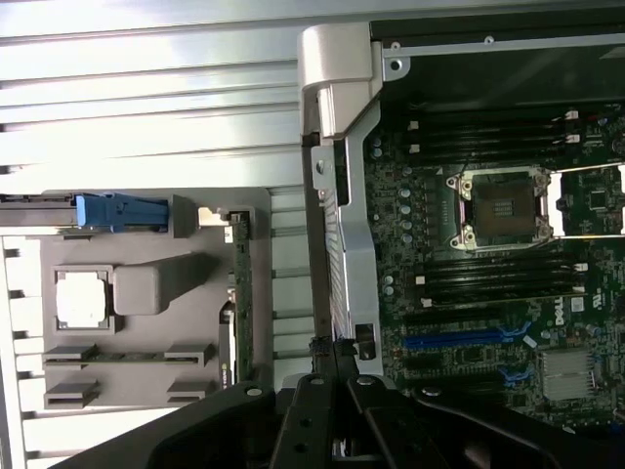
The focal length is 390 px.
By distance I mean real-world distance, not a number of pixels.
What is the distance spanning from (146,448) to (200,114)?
33.9cm

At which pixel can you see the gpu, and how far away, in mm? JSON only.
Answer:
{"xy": [240, 293], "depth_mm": 299}

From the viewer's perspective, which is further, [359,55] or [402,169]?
[402,169]

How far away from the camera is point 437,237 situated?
35.2 centimetres

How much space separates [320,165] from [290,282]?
0.588 ft

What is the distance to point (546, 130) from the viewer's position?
0.35 metres

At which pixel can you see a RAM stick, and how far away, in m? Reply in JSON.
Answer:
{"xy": [127, 355], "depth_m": 0.358}

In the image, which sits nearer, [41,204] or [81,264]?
[41,204]

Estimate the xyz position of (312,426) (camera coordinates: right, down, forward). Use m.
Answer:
(0.000, 0.041, 0.084)

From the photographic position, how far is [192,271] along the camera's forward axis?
1.071 ft

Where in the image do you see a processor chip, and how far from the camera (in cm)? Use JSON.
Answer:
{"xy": [79, 297], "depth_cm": 34.9}

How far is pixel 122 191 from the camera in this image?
0.36 meters

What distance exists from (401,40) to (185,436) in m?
0.20

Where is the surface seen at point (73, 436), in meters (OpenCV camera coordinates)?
(-0.236, 0.196, 0.378)

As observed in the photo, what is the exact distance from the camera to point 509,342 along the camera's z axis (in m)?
0.35

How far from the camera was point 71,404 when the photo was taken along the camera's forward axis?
343 mm

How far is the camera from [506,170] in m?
0.35

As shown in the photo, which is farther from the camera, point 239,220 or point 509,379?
point 509,379

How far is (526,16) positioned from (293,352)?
0.32 m

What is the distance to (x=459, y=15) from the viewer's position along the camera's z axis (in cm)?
36.4
